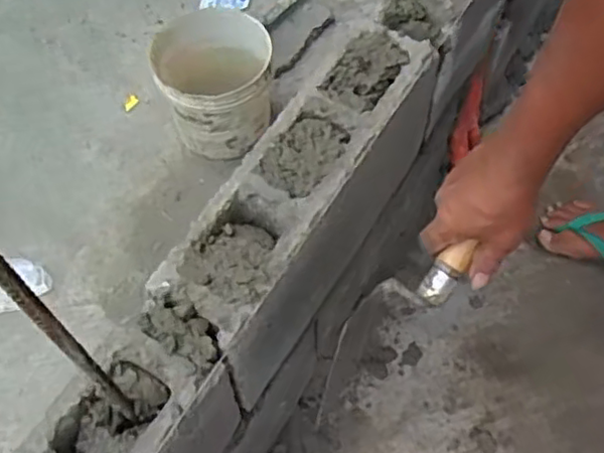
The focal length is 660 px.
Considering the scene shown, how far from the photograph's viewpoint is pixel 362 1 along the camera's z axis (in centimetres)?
138.6

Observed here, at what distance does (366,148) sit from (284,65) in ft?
2.37

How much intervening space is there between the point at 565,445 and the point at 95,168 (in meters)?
0.89

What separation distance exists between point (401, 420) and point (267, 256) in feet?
1.65

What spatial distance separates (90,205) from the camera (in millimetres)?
1164

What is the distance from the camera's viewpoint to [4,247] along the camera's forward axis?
1.09 meters

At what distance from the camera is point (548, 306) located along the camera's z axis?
104.4cm

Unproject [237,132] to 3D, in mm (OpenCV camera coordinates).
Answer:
(-113, -164, 1139)

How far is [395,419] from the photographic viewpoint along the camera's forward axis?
96.2 cm

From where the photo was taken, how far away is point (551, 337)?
1.03m

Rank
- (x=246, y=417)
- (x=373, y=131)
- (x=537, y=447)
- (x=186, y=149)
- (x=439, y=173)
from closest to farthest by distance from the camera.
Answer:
(x=373, y=131) → (x=246, y=417) → (x=537, y=447) → (x=439, y=173) → (x=186, y=149)

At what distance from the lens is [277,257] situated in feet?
1.85

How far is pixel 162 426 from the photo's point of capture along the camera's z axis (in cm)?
49.5

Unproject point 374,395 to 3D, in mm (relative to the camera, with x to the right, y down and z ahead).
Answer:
(107, 248, 976)

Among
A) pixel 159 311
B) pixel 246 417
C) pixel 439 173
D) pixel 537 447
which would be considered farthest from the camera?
pixel 439 173

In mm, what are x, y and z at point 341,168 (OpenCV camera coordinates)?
(36, -53, 600)

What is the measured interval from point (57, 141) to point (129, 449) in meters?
0.83

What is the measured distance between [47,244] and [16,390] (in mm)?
251

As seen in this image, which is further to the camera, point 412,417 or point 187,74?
point 187,74

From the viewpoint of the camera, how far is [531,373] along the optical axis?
39.68 inches

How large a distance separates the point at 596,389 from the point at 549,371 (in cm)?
7.0

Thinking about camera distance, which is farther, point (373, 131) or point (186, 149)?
point (186, 149)

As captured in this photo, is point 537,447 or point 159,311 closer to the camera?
point 159,311
